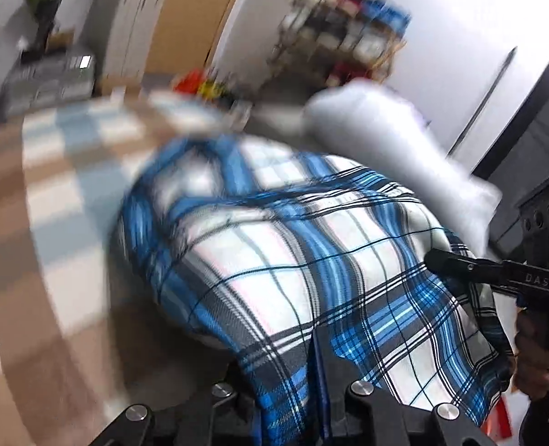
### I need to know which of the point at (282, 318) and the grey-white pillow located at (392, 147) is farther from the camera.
I'd go with the grey-white pillow located at (392, 147).

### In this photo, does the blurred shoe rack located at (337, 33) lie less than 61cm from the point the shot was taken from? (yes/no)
no

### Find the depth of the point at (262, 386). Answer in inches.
Maybe 2.9in.

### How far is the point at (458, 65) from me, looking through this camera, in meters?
Close to 0.880m.

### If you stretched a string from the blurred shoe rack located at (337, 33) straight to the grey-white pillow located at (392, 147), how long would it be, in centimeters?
Approximately 90.7cm.

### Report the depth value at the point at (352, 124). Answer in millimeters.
Roughly 351mm from the viewpoint.

